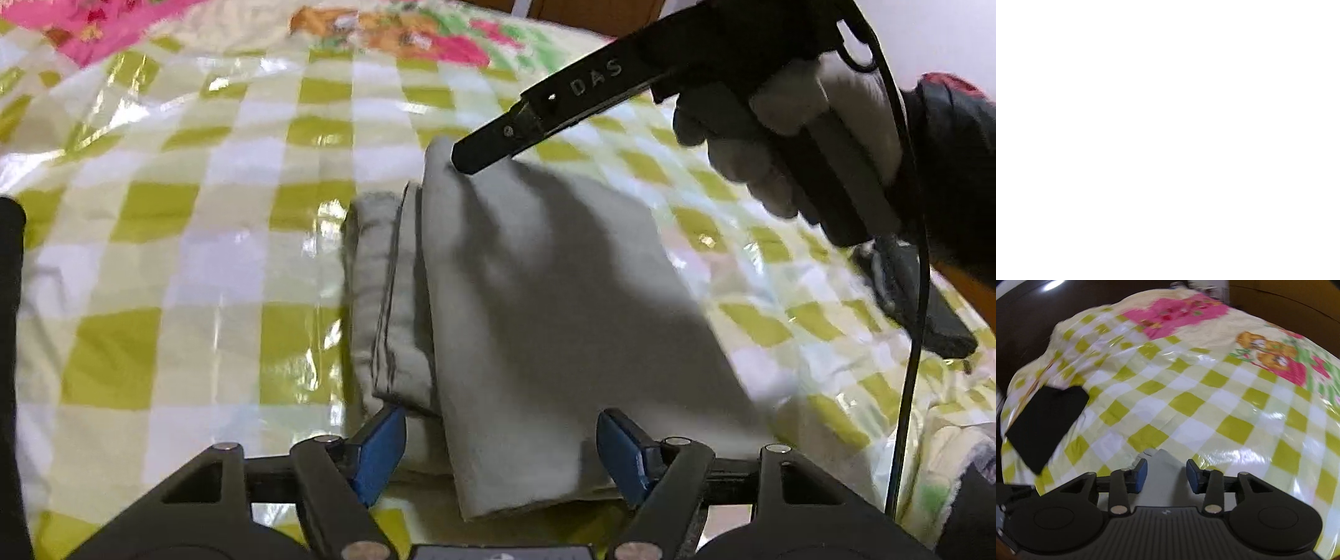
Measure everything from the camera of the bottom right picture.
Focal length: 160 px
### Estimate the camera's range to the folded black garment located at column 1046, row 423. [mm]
Around 317 millimeters.

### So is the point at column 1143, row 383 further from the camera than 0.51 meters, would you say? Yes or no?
No.

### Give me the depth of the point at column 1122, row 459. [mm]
Roughly 260 millimeters.

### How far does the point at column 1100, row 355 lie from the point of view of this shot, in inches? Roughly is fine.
I'd estimate 18 inches.

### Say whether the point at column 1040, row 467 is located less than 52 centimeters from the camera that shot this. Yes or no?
Yes.

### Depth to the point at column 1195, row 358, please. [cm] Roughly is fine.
Estimated at 43 centimeters.

